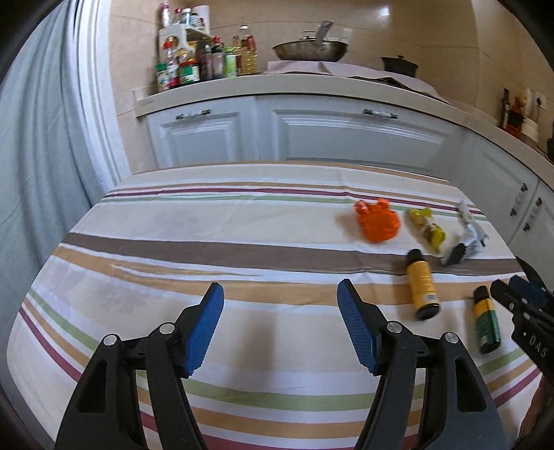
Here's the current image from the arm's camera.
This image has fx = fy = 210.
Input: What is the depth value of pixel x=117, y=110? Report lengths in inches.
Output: 17 in
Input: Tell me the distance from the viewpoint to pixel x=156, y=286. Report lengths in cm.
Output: 18 cm
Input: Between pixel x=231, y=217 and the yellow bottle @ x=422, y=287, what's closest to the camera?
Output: The yellow bottle @ x=422, y=287
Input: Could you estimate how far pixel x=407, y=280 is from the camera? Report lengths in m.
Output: 0.18 m
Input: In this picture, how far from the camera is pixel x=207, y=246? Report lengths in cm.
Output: 22 cm
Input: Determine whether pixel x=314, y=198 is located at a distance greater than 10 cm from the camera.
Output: Yes
